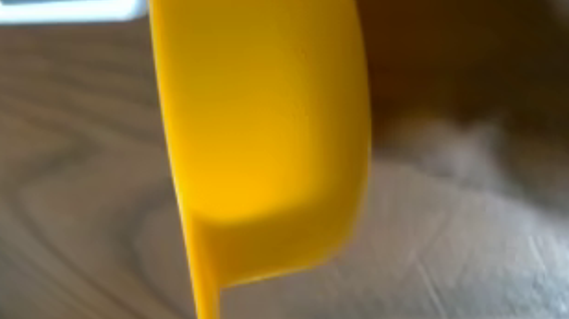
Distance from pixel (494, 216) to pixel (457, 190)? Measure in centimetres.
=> I get 0.9 centimetres.
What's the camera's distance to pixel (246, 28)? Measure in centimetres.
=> 9.1 centimetres.
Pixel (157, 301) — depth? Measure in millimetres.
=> Around 222 millimetres.
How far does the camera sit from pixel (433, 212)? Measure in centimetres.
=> 12.7 centimetres.
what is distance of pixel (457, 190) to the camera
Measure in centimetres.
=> Its depth is about 12.1 centimetres.
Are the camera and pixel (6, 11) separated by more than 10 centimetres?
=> yes
